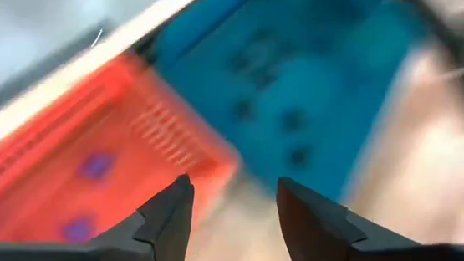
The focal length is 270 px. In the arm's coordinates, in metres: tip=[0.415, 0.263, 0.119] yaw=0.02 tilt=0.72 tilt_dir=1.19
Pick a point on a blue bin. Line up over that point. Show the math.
Blue bin: at (279, 58)
Spot straight below the gripper: (196, 204)
Gap right in the picture ≈ 0.099 m
Gap up in the picture ≈ 0.156 m
Picture right, in the arm's axes = (cos(yaw), sin(yaw)) = (cos(0.02), sin(0.02)) = (1.000, 0.020)
Picture up, in the arm's axes = (-sin(yaw), cos(yaw)) = (-0.020, 1.000)
Move = gap right · picture right + gap up · picture up = 0.099 · (1.000, 0.020) + 0.156 · (-0.020, 1.000) = (0.096, 0.158) m
New position = tip + move = (0.415, 0.263) + (0.096, 0.158) = (0.511, 0.421) m
Distance to move = √(0.096² + 0.158²) = 0.185 m
Lined up before the move (within 0.02 m)? 0.185 ≥ 0.02, so no
